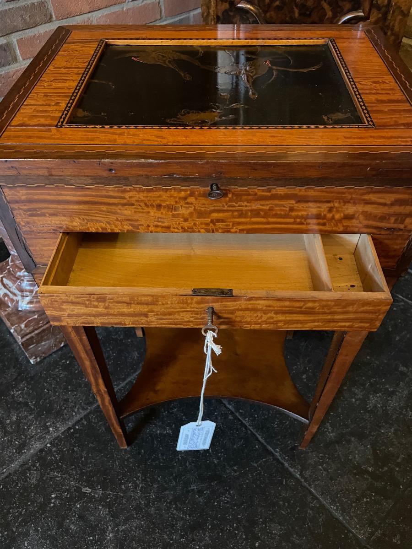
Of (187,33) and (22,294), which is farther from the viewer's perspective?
(22,294)

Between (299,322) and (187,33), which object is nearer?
(299,322)

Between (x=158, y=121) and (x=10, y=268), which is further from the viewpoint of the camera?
(x=10, y=268)

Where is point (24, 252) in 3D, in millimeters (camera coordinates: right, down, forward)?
(-334, -41, 788)

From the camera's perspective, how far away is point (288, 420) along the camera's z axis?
1.06m

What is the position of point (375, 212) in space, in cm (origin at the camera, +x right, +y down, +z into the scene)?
(27, -10, 69)

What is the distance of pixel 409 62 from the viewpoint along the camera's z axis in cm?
135

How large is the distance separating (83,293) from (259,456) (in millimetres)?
633

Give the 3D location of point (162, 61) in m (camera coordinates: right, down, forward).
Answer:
(-0.09, -0.43, 0.86)

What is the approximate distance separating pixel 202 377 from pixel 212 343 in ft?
1.32

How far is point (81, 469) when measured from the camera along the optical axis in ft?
3.19

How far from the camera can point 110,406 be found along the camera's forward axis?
2.82 feet

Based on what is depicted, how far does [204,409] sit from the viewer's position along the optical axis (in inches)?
42.6

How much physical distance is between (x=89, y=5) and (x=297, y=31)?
23.6 inches

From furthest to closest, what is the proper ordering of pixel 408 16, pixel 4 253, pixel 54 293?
pixel 4 253, pixel 408 16, pixel 54 293

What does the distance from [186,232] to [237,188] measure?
0.40 feet

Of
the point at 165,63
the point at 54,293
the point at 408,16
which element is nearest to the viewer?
the point at 54,293

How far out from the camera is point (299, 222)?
2.34 feet

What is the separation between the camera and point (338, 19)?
3.52 feet

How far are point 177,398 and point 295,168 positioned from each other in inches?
23.1

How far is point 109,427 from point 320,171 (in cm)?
78

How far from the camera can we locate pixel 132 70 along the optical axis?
832mm

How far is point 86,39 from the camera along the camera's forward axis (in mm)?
916
